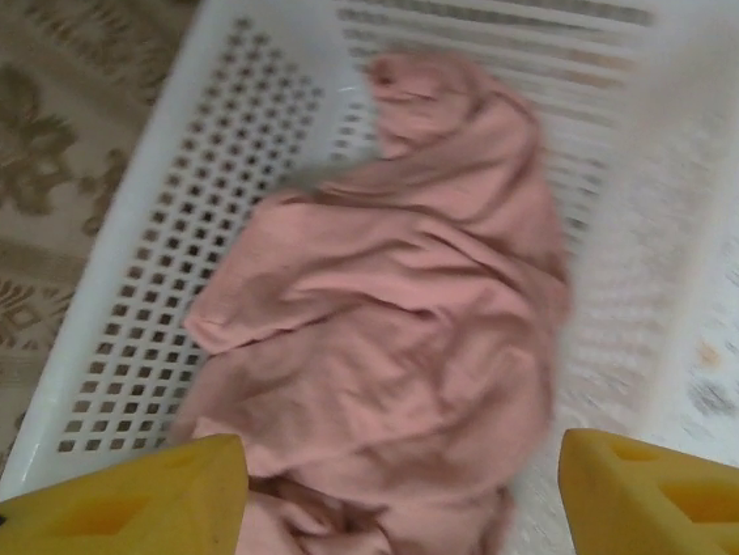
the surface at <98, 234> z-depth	25.7 centimeters
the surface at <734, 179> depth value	18.1 centimeters
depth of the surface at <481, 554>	25.9 centimeters
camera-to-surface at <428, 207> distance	27.4 centimeters
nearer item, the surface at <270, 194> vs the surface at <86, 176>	the surface at <86, 176>
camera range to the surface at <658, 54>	22.9 centimeters
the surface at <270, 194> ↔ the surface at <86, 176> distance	9.8 centimeters
